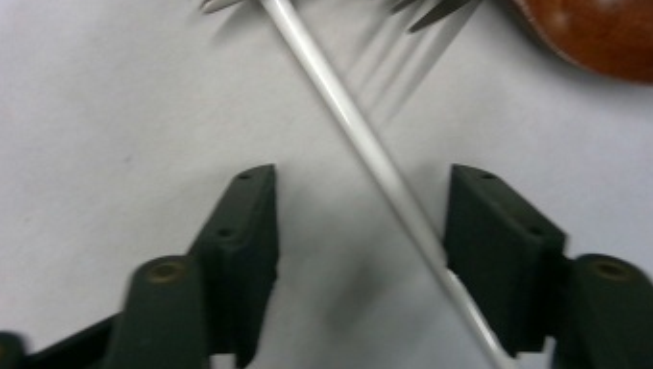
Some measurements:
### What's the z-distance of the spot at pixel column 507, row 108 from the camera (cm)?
About 11 centimetres from the camera.

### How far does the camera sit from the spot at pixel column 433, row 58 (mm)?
Estimated at 109 millimetres.

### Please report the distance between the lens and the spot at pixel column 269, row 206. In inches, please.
The depth is 3 inches.

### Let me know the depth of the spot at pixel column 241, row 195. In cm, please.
Depth: 8 centimetres.

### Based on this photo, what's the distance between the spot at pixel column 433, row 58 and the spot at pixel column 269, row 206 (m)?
About 0.06 metres, straight-line.

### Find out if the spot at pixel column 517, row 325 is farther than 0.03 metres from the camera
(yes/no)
Yes

